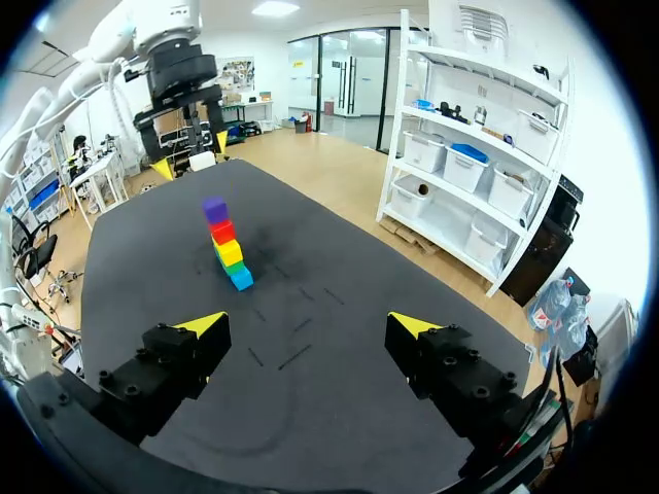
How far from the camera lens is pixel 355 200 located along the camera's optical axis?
2051 millimetres

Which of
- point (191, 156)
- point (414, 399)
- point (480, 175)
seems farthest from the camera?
point (191, 156)

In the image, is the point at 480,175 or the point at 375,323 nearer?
the point at 375,323

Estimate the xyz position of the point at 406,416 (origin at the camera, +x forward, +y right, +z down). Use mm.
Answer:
(199, 121, 236)

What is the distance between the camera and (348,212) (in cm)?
188.2

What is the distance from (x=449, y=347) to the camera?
0.062 meters

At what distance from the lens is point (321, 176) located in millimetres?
2460

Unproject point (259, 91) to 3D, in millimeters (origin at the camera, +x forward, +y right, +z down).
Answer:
(3780, -1196, -3208)

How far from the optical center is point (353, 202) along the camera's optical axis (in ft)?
6.643

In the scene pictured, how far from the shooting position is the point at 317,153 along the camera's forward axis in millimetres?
3091

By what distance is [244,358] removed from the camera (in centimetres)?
26.5

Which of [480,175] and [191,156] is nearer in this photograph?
[480,175]

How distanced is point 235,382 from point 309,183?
2235 mm

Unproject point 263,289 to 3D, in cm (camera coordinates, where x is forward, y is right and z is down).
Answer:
(36.3, -9.1, 8.6)

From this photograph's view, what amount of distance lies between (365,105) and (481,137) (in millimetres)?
2807

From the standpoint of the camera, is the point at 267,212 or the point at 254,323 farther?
the point at 267,212

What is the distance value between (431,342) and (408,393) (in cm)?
25.1

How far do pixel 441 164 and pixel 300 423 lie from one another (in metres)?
1.572

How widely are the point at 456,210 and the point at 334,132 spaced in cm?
313.4

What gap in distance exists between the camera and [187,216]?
52.3 cm

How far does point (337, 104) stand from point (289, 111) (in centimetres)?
143.6

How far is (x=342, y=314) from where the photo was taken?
1.088ft

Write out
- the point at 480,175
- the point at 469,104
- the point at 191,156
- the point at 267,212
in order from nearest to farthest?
the point at 267,212 < the point at 480,175 < the point at 469,104 < the point at 191,156
